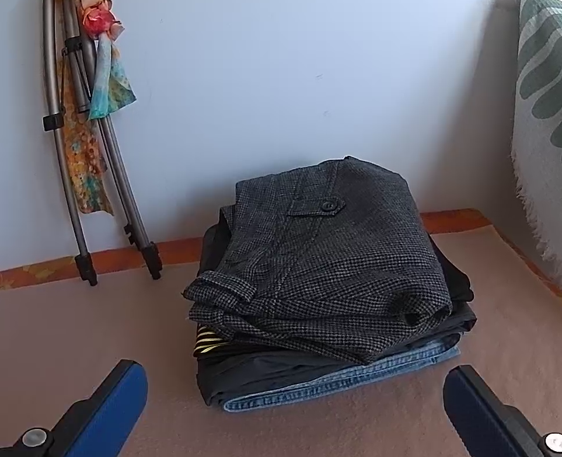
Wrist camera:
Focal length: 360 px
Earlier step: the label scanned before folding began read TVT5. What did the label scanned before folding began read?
The label read TVT5.
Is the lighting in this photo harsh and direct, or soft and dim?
Soft and somewhat dim
how far away is pixel [268, 93] from the camera in this shot
(Unit: mm) Leave out the unit.
486
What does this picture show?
A stack of folded clothes sits on a pinkish surface against a pale wall, with metal tripod-like legs and colorful fabric to the left and gripper fingers at the bottom corners.
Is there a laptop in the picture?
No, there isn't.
What's the z-distance of the grey tweed pants at [324, 251] from the camera, in mm? Leave out the unit.
305
